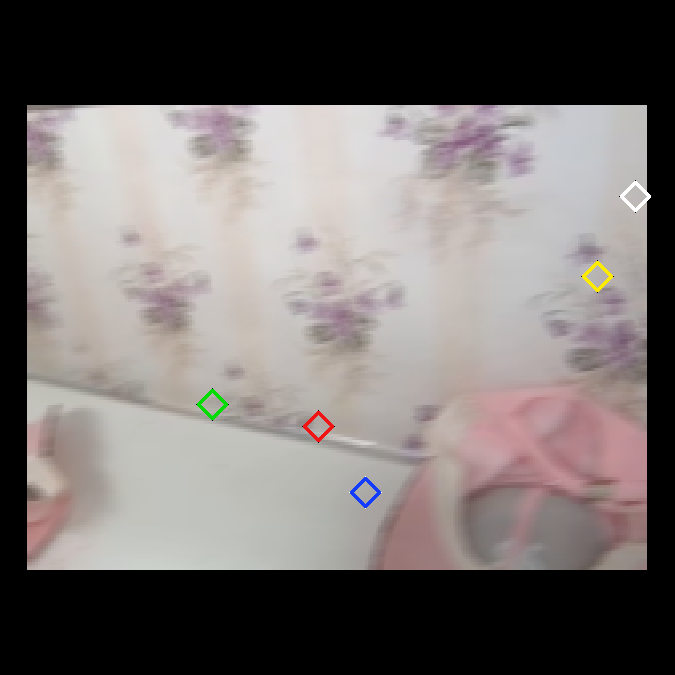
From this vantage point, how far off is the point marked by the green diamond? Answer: Around 30 inches.
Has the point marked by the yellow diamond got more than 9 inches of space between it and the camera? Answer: Yes.
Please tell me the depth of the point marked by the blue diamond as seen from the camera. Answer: Around 25 inches.
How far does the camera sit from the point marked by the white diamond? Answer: Around 21 inches.
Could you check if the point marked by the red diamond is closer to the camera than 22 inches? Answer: No.
